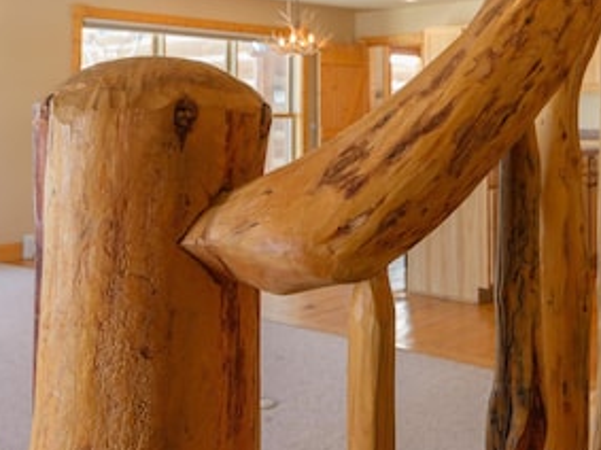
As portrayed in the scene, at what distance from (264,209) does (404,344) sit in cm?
423

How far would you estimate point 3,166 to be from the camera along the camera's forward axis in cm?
687

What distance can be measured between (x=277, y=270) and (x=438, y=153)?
5.0 inches

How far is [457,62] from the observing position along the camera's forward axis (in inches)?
21.6

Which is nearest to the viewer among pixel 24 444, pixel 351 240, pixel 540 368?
pixel 351 240

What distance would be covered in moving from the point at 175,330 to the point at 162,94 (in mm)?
145

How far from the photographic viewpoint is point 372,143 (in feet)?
1.66

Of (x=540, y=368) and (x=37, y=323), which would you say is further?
(x=540, y=368)

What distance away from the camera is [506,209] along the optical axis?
2.26ft

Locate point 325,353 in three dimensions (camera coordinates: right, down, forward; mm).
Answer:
(141, 672, 4319)

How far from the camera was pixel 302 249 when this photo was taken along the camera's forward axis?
1.55 feet

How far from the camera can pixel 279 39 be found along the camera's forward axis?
7188mm

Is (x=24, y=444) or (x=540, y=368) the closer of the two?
(x=540, y=368)

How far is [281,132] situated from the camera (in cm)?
949

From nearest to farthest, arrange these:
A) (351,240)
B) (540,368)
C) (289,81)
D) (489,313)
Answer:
(351,240) → (540,368) → (489,313) → (289,81)

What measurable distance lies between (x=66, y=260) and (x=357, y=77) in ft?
31.4

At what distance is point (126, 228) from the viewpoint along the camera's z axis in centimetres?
50

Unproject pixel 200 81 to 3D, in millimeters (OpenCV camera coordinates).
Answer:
(-63, -91, 501)

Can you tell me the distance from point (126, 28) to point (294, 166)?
7640 millimetres

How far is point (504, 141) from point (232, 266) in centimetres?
21

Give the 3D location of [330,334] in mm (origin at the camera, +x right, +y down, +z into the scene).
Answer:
(178, 626, 4717)

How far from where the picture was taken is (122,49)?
7.87 meters

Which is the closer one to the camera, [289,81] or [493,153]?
[493,153]
